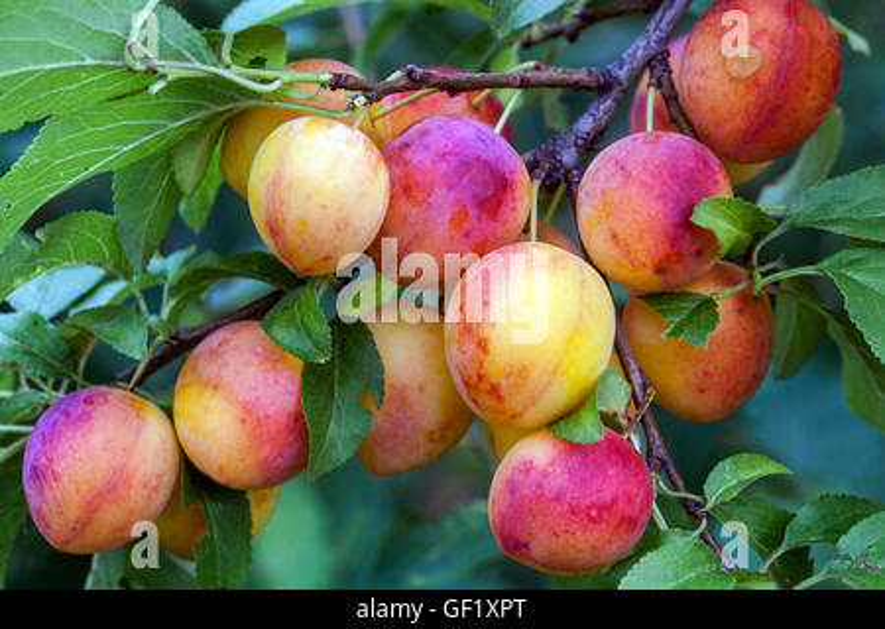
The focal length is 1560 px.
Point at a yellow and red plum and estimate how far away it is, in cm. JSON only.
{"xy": [528, 333], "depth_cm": 34.3}
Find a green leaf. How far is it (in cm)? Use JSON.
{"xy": [341, 396], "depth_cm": 37.5}
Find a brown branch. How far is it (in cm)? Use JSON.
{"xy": [472, 81], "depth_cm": 35.9}
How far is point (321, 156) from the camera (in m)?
0.342
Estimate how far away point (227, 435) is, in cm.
37.8
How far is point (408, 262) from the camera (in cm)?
36.2
